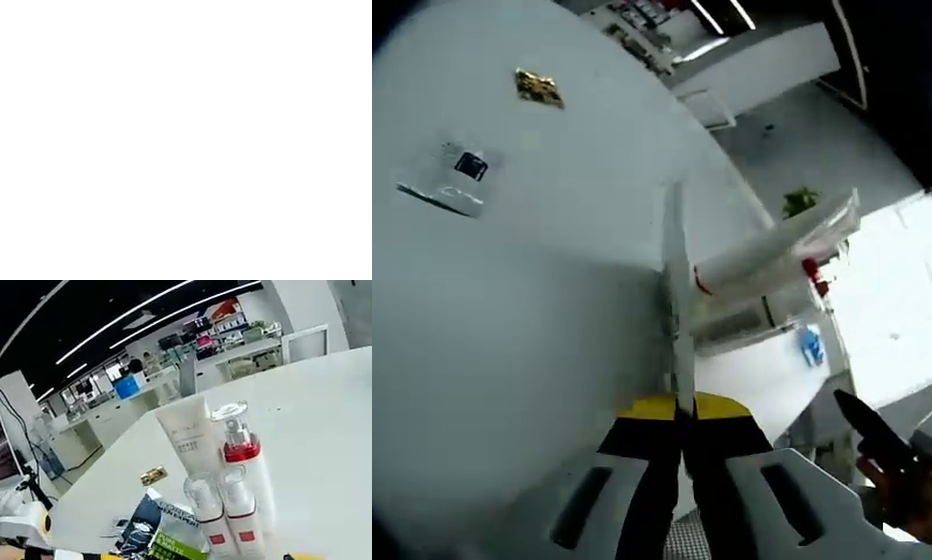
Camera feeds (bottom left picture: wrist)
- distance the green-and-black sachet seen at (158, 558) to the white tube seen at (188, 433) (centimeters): 14.7
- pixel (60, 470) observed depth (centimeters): 345.7
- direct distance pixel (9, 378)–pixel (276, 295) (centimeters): 477.8
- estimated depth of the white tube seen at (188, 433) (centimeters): 23.7
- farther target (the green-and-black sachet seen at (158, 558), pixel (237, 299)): pixel (237, 299)
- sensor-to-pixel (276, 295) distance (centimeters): 219.5
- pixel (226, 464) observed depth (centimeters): 22.9
